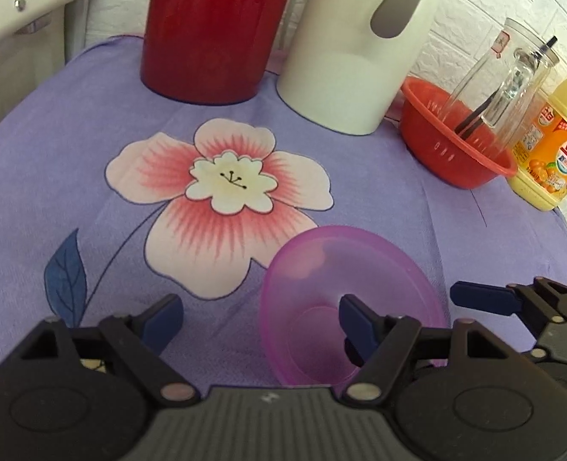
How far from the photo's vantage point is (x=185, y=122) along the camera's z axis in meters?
0.251

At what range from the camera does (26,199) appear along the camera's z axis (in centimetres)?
15.5

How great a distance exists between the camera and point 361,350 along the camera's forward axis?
114mm

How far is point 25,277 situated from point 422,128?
37.6 cm

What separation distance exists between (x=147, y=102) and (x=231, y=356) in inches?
8.98

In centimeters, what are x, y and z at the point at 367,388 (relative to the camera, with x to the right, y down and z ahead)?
(1.9, 3.5, 6.2)

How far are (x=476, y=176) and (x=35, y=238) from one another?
0.411 metres

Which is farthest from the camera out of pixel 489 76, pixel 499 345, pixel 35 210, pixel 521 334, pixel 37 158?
pixel 489 76

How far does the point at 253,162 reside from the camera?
0.798ft

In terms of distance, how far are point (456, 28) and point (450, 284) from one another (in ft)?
1.195

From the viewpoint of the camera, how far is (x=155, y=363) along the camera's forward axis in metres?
0.069

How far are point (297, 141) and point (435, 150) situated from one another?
160 mm

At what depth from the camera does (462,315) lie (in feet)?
0.719

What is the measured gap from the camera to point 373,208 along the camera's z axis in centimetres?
25.9

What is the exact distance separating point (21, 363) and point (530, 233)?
0.528 metres

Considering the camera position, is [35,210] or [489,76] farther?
[489,76]

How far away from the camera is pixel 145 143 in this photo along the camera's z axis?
0.218 metres

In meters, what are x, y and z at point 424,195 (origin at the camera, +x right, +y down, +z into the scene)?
(0.144, -0.035, 0.301)

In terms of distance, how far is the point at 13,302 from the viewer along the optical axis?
0.119 m

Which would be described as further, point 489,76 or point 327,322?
point 489,76

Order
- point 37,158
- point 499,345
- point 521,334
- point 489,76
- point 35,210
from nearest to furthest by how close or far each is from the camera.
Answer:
point 499,345 → point 35,210 → point 37,158 → point 521,334 → point 489,76

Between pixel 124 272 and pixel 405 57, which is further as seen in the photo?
pixel 405 57

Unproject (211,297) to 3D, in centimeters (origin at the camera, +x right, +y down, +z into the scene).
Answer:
(-3.9, 3.6, 16.6)
